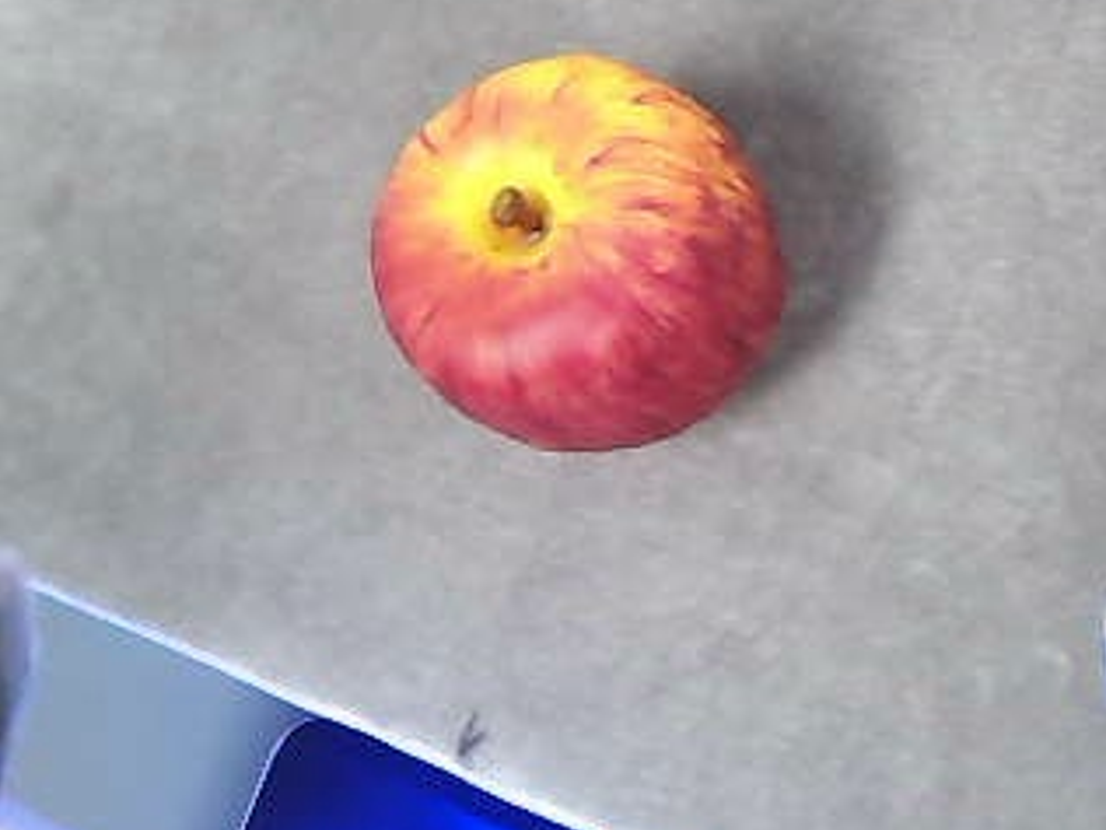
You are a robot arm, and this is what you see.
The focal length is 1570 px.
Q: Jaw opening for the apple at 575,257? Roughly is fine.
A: 0.07 metres
